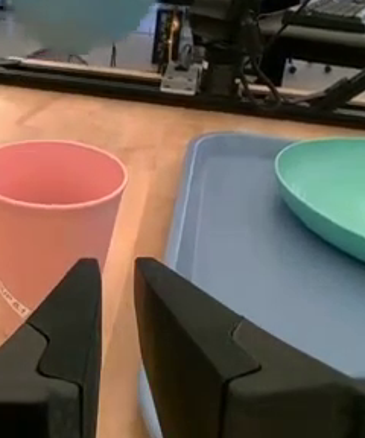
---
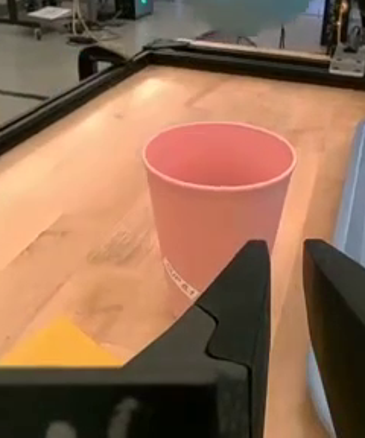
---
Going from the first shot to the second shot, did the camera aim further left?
yes
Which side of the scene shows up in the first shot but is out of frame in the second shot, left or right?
right
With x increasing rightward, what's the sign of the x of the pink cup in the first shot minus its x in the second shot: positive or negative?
negative
